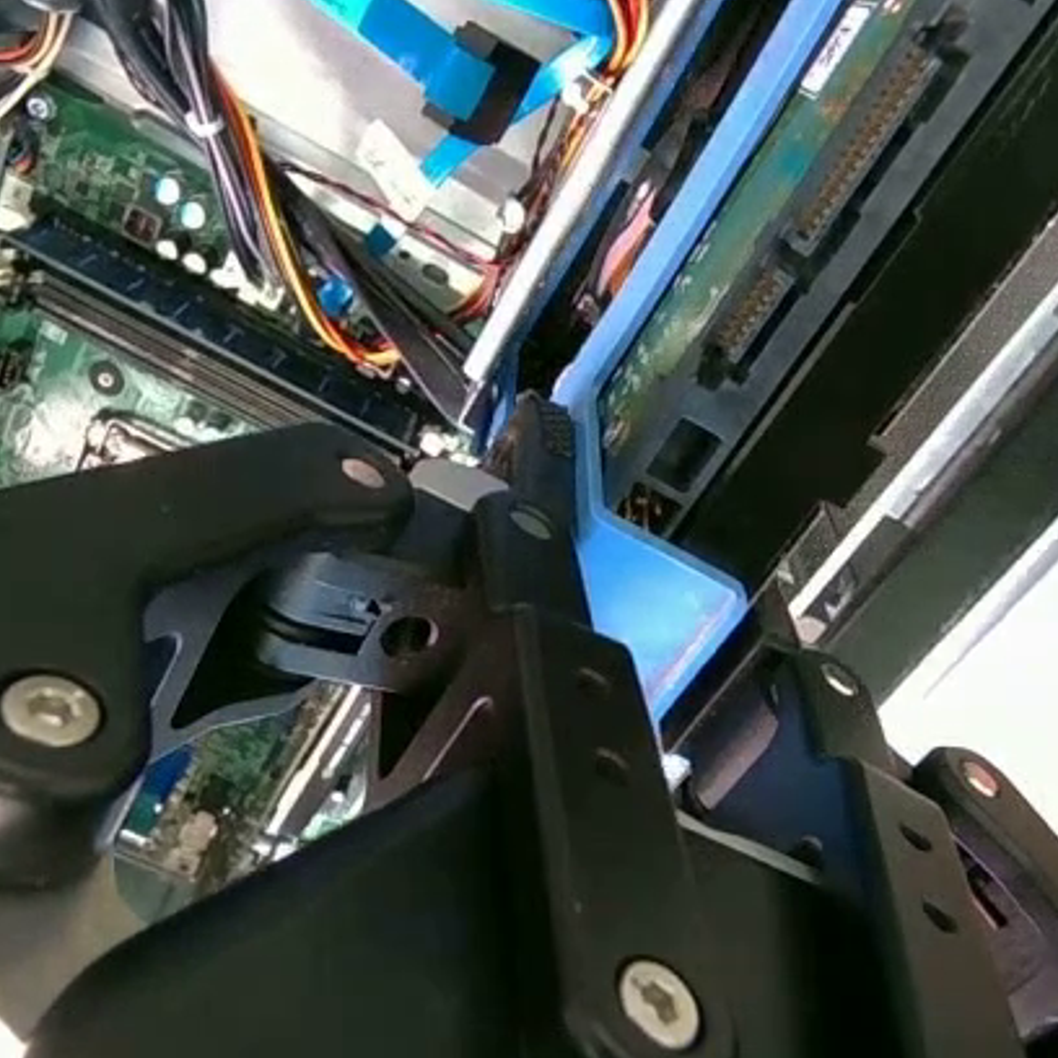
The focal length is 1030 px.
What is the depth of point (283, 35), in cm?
30.7
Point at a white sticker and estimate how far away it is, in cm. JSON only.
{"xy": [385, 159], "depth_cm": 27.1}
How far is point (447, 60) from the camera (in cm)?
14.0
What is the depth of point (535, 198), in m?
0.252
